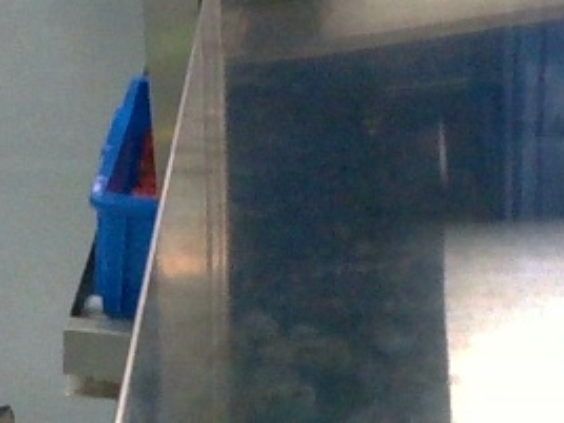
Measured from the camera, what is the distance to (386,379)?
10.87 inches

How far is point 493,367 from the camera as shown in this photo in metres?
0.282

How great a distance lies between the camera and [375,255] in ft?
1.115

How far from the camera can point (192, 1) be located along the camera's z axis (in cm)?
70.2

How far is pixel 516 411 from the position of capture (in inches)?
10.42

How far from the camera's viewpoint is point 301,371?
280mm

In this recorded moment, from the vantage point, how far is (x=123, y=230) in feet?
3.127

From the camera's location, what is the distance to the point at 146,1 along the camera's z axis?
704mm

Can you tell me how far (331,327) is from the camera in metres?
0.301
